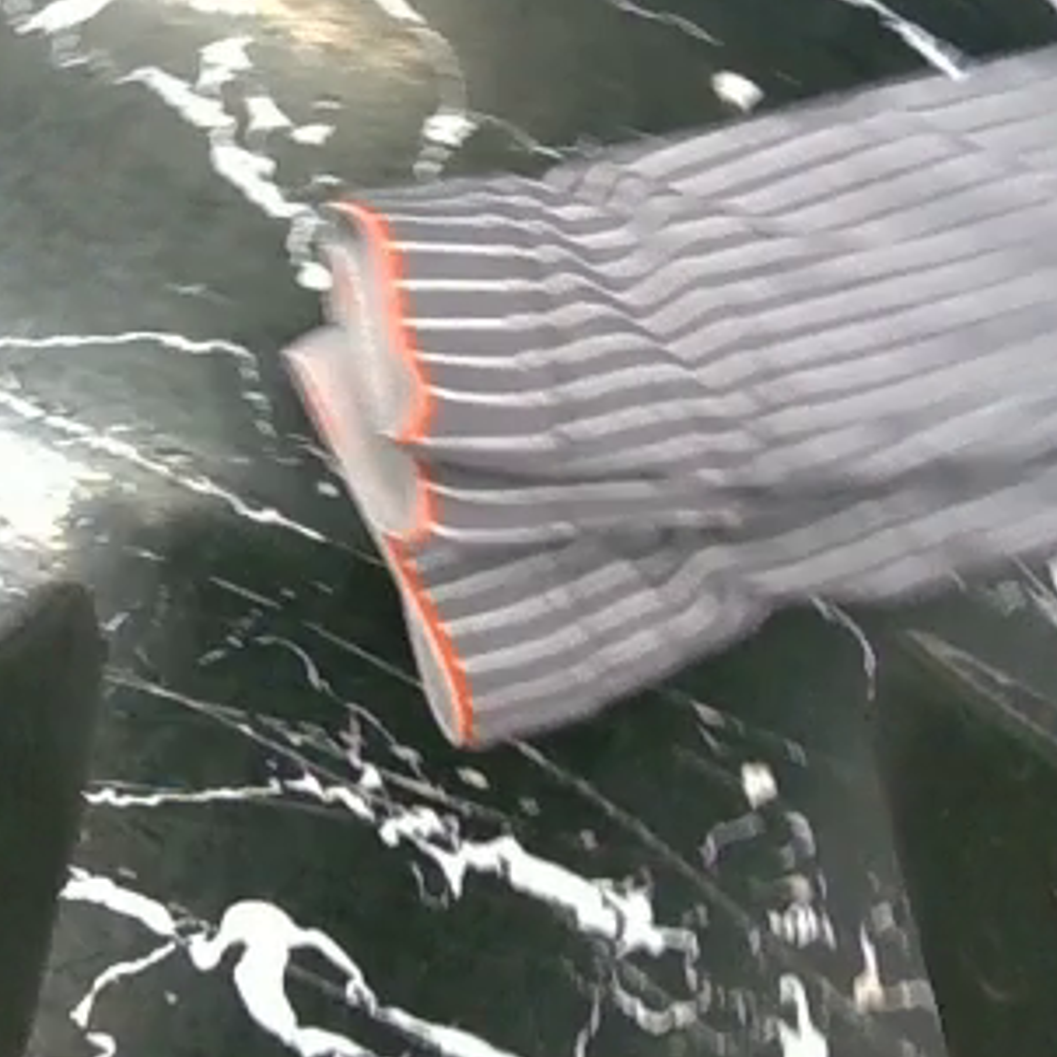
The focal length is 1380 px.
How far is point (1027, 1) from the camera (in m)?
0.278
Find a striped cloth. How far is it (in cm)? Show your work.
Pixel: (866, 348)
Endpoints: (896, 85), (1002, 563)
Apparent size = √((1002 - 896)² + (563 - 85)²) = 490 px
Actual size ≈ 9.6 cm
Distance from the camera = focal length · actual size / apparent size = 1380 · 9.6 / 490 = 27.0 cm
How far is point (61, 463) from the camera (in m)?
0.249
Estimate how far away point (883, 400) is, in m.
0.250
